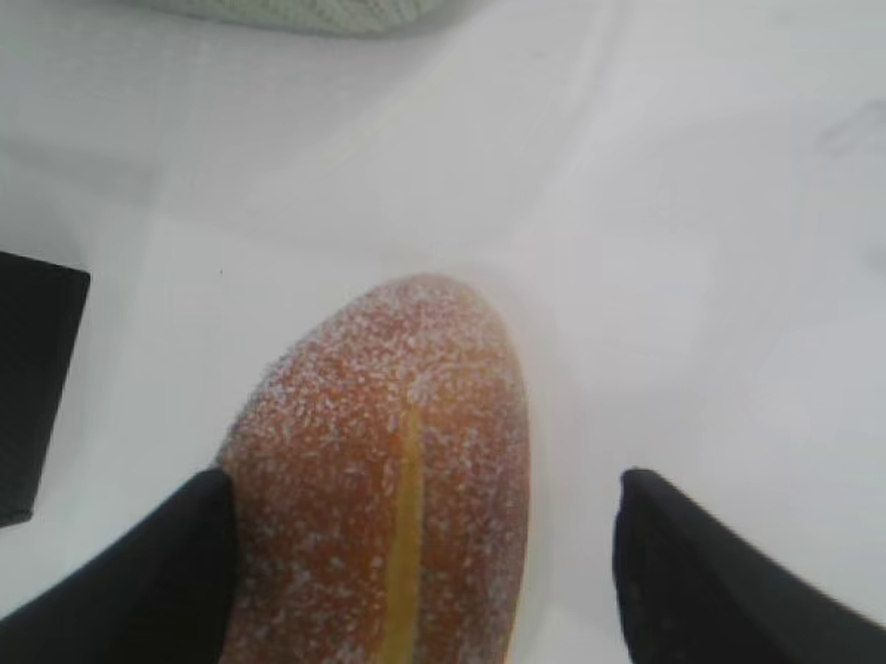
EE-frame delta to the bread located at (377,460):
left 0.8 cm, up 1.0 cm and forward 0.4 cm
